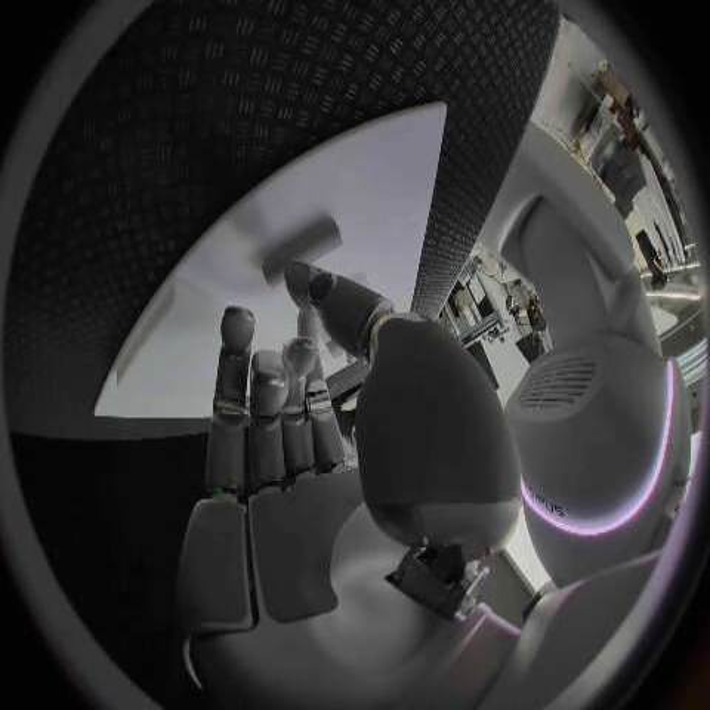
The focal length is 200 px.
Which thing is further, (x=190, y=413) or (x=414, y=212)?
(x=190, y=413)

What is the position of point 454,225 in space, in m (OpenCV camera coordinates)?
(0.111, -0.109, 0.177)

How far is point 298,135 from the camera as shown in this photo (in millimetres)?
67

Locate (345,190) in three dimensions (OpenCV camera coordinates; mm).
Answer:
(-3, -74, 97)

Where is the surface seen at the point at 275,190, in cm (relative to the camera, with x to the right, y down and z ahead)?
(-3.6, -6.4, 8.0)

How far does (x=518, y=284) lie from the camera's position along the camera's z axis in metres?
1.930

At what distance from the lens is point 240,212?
80 millimetres

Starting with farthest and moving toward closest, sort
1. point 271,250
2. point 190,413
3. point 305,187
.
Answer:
1. point 190,413
2. point 271,250
3. point 305,187

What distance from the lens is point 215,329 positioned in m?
0.140

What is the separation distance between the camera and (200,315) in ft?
0.392

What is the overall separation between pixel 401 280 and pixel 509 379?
3217 millimetres

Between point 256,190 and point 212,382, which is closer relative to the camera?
point 256,190

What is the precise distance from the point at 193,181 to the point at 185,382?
0.184 metres

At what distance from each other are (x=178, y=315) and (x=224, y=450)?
89 millimetres

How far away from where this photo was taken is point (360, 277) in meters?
0.177

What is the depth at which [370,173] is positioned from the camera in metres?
0.094

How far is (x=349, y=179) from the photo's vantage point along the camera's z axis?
9.3 cm

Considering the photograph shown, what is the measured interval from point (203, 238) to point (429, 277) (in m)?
0.267

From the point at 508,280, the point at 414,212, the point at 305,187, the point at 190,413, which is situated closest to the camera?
the point at 305,187

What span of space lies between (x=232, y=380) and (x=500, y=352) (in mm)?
3339

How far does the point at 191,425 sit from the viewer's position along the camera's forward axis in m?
0.290

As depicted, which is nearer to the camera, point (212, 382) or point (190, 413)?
point (212, 382)

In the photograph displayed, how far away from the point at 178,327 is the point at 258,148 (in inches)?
4.52
